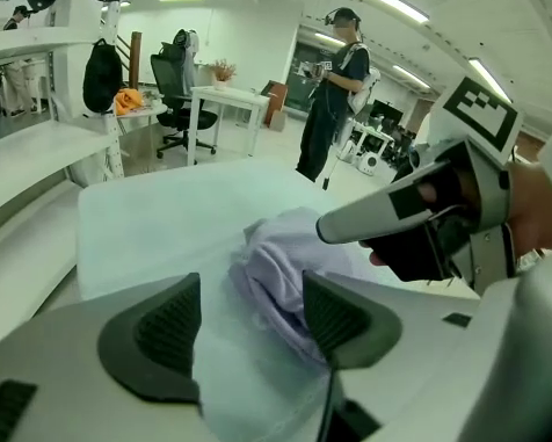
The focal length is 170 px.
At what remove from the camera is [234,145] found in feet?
7.195

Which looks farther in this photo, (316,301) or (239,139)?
(239,139)

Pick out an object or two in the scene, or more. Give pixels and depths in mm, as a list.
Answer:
- pale sheet (150, 215): 270 mm

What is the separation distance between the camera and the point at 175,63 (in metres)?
1.111

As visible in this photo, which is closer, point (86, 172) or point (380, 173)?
point (86, 172)

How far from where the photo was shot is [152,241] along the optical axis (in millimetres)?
238

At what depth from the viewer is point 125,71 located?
6.272ft

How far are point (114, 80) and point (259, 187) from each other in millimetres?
627

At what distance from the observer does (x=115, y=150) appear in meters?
0.533

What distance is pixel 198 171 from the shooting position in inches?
16.42

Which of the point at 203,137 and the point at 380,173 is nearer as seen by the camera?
the point at 203,137

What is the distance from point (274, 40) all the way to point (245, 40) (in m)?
0.623

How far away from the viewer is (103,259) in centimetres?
18.3

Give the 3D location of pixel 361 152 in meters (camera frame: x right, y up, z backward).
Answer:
(1.830, 1.373, -3.375)

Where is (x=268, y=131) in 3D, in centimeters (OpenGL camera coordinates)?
(-11.5, 175.9, -316.2)

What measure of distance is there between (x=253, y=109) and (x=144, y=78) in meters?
4.097

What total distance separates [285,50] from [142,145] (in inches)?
138.96

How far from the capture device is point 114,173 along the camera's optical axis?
0.596 m
